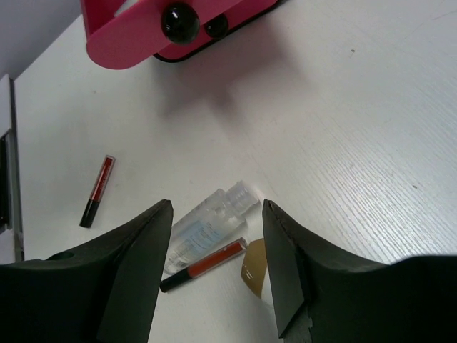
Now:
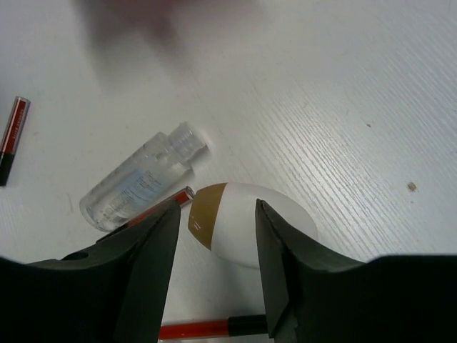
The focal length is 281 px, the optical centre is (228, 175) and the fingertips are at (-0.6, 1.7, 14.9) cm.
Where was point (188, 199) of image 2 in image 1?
[241, 249]
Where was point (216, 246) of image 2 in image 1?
[266, 296]
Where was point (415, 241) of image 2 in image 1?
out of view
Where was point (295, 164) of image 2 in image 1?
[342, 221]
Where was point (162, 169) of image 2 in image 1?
[220, 221]
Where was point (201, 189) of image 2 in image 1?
[254, 241]
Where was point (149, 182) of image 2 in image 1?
[208, 232]
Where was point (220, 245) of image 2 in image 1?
[270, 295]
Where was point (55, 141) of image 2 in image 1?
[131, 192]
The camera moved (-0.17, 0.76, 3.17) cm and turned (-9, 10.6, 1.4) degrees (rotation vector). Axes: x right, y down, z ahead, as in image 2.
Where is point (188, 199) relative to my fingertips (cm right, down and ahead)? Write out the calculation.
Same point in image 1: (241, 249)
Lens distortion: small
Corrected for the turn = (241, 249) rotated by (9, -10.6, -1.4) degrees = (190, 204)
Shift in y = 204 - 199 = 5 px, too small to triangulate
Depth by eye ≈ 24.5 cm
Right of the camera = (x - centre x) · depth / focal length = (188 - 228) · 24.5 / 281 = -3.5 cm
Down from the camera = (y - centre y) · depth / focal length = (199 - 175) · 24.5 / 281 = 2.1 cm
From the fingertips = (right, down, depth) - fingertips = (-3.5, 2.1, 24.5) - (-0.6, 1.7, 14.9) = (-2.9, 0.4, 9.6) cm
Would the fingertips close on that exact spot? no
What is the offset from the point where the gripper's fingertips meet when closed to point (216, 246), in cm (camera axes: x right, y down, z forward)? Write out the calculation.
Same point in image 1: (266, 296)
Lens distortion: small
Corrected for the turn = (266, 296) rotated by (9, -10.6, -1.4) degrees = (215, 245)
Shift in x = 215 - 216 = -1 px, too small to triangulate
Depth by eye ≈ 21.6 cm
Right of the camera = (x - centre x) · depth / focal length = (216 - 228) · 21.6 / 281 = -0.9 cm
Down from the camera = (y - centre y) · depth / focal length = (246 - 175) · 21.6 / 281 = 5.5 cm
From the fingertips = (right, down, depth) - fingertips = (-0.9, 5.5, 21.6) - (-0.6, 1.7, 14.9) = (-0.3, 3.8, 6.7) cm
Would the fingertips close on that exact spot? no
